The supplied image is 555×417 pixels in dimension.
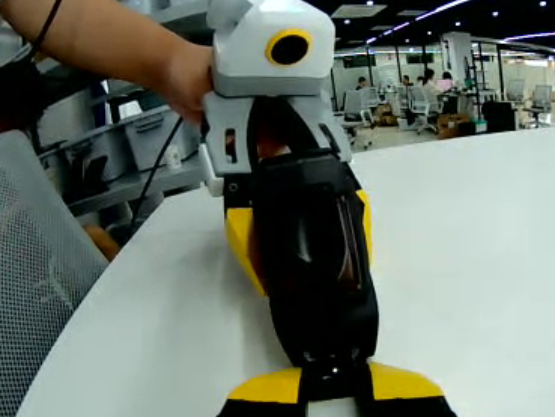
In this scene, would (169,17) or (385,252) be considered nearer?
(385,252)

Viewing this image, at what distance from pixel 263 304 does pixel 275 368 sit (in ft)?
0.180

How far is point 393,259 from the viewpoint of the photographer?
0.660ft

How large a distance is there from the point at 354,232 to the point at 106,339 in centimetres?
17.7

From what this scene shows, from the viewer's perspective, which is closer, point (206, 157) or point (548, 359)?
point (548, 359)

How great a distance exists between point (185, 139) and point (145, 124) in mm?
188

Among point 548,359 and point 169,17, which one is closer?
point 548,359

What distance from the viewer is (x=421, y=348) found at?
0.403 feet

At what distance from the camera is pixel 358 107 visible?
4.321 meters

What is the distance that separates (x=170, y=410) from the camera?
0.120m

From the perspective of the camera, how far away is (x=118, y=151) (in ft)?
4.196

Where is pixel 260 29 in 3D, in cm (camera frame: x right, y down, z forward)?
(-1.4, -10.3, 16.4)

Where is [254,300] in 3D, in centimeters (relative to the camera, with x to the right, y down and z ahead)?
(-1.5, 5.7, 19.4)

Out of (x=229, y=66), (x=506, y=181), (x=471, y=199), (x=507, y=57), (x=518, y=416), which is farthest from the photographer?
(x=507, y=57)

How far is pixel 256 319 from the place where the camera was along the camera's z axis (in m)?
0.175

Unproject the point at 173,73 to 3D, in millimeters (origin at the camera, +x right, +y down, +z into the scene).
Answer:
(-91, -112, 241)

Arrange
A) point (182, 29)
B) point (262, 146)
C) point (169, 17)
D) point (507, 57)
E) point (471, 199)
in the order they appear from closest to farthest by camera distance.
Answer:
point (262, 146)
point (471, 199)
point (169, 17)
point (182, 29)
point (507, 57)

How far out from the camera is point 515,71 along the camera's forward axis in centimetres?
416.0

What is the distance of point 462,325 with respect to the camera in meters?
0.127

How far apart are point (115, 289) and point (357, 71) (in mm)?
5746

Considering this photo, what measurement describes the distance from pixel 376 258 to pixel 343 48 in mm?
6057

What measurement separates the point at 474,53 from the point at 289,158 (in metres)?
6.216

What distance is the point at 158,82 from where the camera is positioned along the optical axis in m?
0.259
